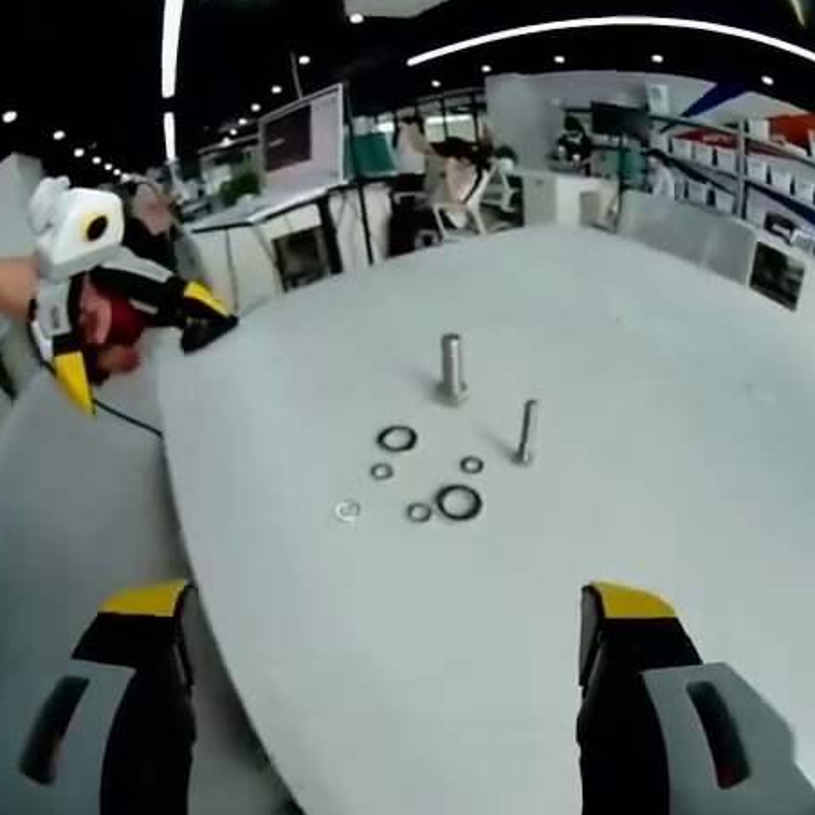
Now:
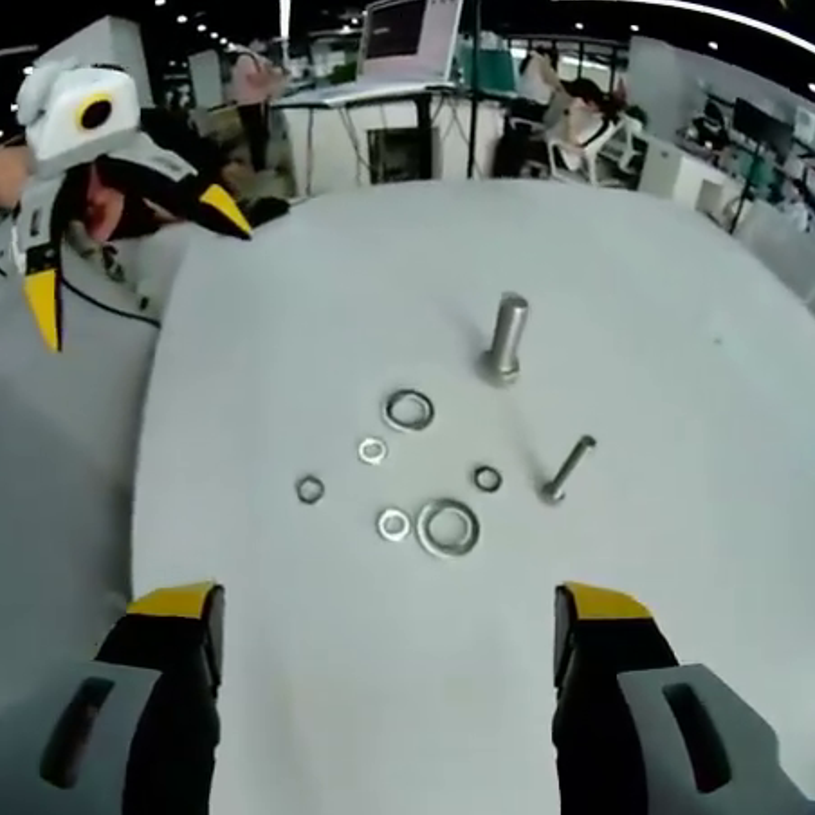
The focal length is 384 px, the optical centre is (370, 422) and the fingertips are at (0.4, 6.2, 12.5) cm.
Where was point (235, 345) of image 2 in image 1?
[238, 429]
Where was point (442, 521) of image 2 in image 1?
[451, 500]
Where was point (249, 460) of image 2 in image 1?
[286, 505]
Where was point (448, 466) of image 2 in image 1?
[440, 465]
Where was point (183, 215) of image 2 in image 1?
[167, 314]
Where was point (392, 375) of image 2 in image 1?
[373, 422]
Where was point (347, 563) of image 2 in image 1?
[393, 549]
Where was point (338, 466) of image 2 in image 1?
[359, 489]
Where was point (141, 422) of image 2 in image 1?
[176, 503]
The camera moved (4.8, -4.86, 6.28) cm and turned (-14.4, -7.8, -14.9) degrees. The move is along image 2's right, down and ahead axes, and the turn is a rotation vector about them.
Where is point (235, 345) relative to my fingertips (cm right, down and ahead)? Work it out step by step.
Same point in image 1: (238, 429)
Lens distortion: small
With the camera's turn undone = (238, 429) rotated by (14.4, 7.8, 14.9) degrees = (305, 305)
Shift in x = 305 - 235 = 70 px
Pixels from centre = 305 - 370 = -65 px
Depth = (focal length × move right - pixels from centre × move ahead) / shift = (384 × 4.8 - (-65) × 6.28) / 70 = (1843.2 - (-408.2)) / 70 = 2251.4 / 70 = 32.2 cm
Right of the camera ≈ -12.0 cm
Down from the camera ≈ -6.9 cm
Offset = (right, down, depth) - fingertips = (-12.0, -6.9, 32.2) - (0.4, 6.2, 12.5) = (-12.4, -13.1, 19.7) cm
Between the fingers? no
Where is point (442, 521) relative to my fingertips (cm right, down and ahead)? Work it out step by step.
Same point in image 1: (451, 500)
Lens distortion: small
With the camera's turn undone = (451, 500) rotated by (14.4, 7.8, 14.9) degrees = (493, 430)
Shift in y = 430 - 521 = -91 px
Pixels from centre = 430 - 422 = 8 px
Depth = (focal length × move down - pixels from centre × move ahead) / shift = (384 × (-4.86) - 8 × 6.28) / (-91) = (-1866.24 - 50.24) / (-91) = -1916.48 / (-91) = 21.1 cm
Right of the camera ≈ 4.1 cm
Down from the camera ≈ 5.7 cm
Offset = (right, down, depth) - fingertips = (4.1, 5.7, 21.1) - (0.4, 6.2, 12.5) = (3.7, -0.5, 8.6) cm
Between the fingers? no
